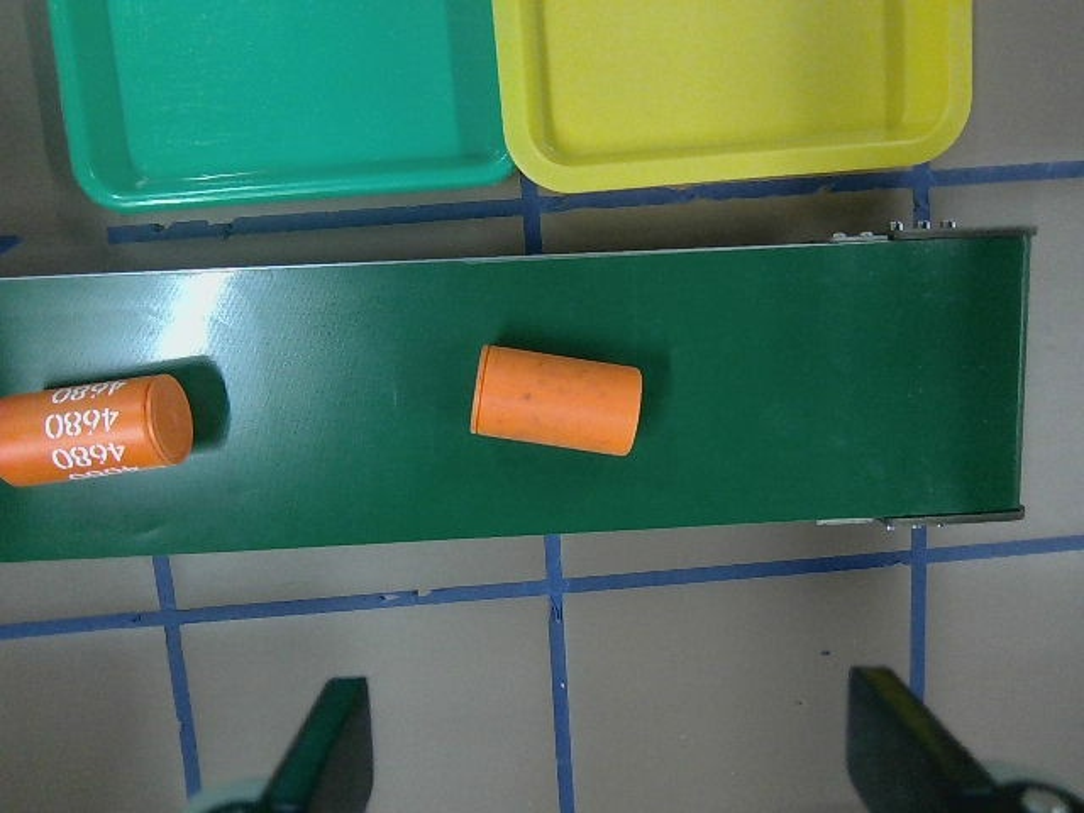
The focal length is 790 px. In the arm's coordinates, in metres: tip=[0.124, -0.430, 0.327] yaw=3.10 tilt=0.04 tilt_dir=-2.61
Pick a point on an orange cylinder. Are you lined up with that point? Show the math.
Orange cylinder: pixel (544, 398)
Where the gripper would land: (552, 471)
Error right in the picture ≈ -0.005 m
Error up in the picture ≈ 0.042 m
Picture right, in the arm's axes = (cos(yaw), sin(yaw)) = (cos(3.10), sin(3.10)) = (-0.999, 0.042)
Picture up, in the arm's axes = (-sin(yaw), cos(yaw)) = (-0.042, -0.999)
Move = error right * picture right + error up * picture up = -0.005 * (-0.999, 0.042) + 0.042 * (-0.042, -0.999) = (0.003, -0.042) m
New position = tip + move = (0.124, -0.430) + (0.003, -0.042) = (0.127, -0.472) m
Length of the move = sqrt(0.003^2 + (-0.042)^2) = 0.042 m
Lined up (within 0.02 m)? 0.042 >= 0.02, so no
